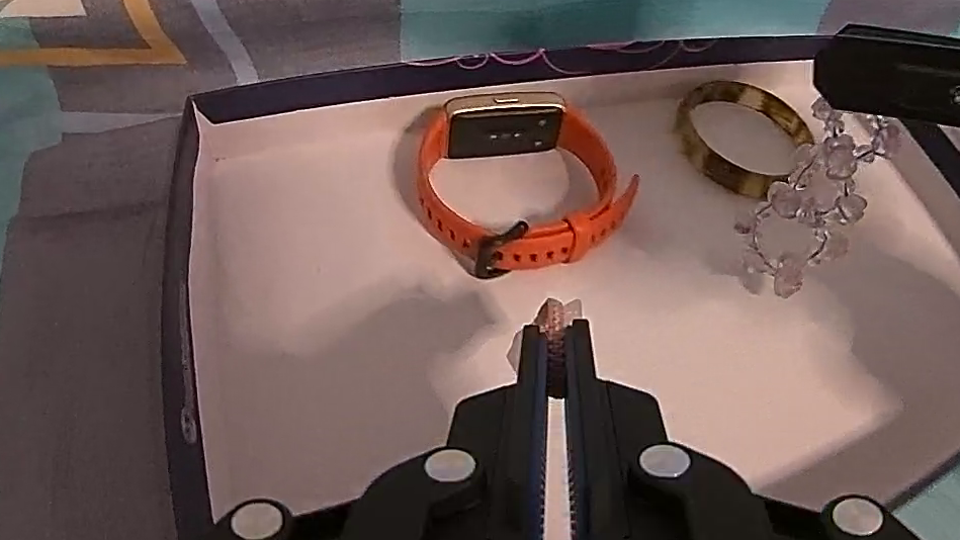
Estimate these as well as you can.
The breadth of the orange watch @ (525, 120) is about 67 mm.
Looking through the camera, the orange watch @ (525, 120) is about 215 mm away.
